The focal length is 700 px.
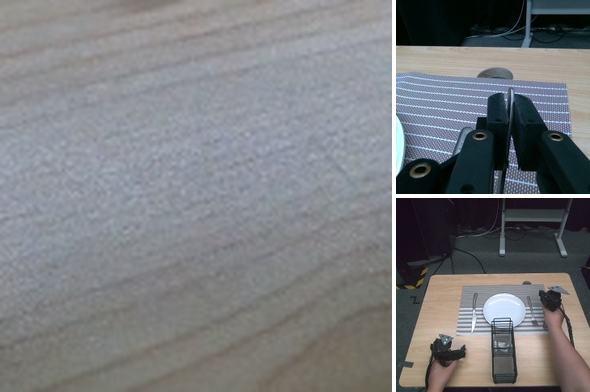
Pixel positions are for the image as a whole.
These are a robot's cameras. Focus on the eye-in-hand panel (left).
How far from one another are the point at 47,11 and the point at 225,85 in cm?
3.2

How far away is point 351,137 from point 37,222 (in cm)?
5.0

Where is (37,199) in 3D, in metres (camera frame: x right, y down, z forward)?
(-0.023, 0.000, 0.102)

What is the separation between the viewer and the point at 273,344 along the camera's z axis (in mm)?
98

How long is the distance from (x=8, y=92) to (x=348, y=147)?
0.054m

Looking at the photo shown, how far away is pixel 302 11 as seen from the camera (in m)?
0.120

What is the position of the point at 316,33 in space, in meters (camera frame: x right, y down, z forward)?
(0.020, -0.027, 0.119)

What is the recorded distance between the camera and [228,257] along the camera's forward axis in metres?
0.102

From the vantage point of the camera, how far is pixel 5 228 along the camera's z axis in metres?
0.100

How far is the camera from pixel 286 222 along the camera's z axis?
0.346 feet

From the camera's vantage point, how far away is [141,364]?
3.75 inches

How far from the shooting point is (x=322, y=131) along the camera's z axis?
0.367ft

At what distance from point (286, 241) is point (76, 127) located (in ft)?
0.117

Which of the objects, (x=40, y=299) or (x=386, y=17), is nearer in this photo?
(x=40, y=299)

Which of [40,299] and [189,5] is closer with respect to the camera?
[40,299]

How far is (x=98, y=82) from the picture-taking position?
0.110 metres

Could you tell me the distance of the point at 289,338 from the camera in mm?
99

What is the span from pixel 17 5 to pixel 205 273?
55 millimetres

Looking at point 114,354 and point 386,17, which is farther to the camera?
point 386,17

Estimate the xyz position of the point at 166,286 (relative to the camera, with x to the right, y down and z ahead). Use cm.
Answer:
(-0.4, 1.3, 10.0)

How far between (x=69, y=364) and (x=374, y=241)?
0.154ft
